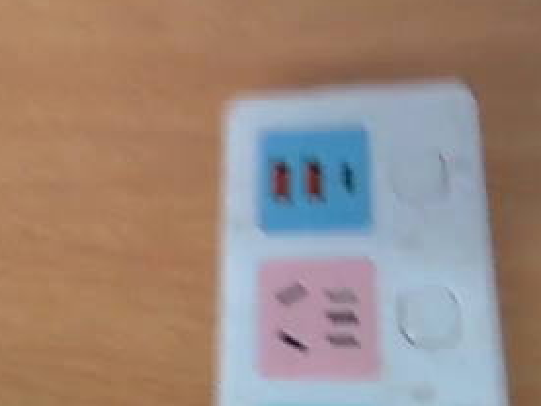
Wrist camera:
- Is it the case that point x=321, y=237 lies farther from the camera than point x=38, y=38?
- No.
- Tell me the distance from the viewpoint to point x=260, y=188.
- Somewhere near 23.2 centimeters.
- What's the depth of point x=262, y=196 in this frame?
- Depth: 23.1 centimeters.
